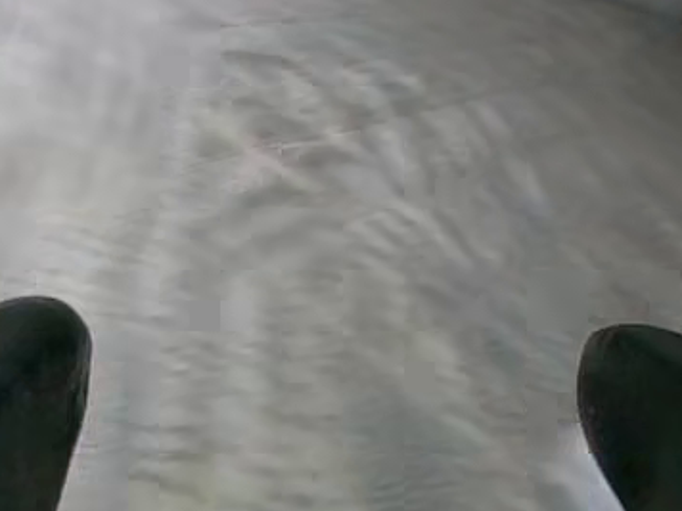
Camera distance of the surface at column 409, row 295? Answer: Approx. 48 cm
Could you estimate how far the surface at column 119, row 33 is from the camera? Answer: Approx. 64 cm
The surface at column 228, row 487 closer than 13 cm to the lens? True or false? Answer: False
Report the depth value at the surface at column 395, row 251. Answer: Approx. 51 cm
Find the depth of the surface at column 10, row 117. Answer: Approx. 48 cm
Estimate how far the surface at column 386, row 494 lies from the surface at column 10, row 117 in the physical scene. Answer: Approx. 33 cm
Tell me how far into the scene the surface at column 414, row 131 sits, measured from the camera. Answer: Approx. 69 cm
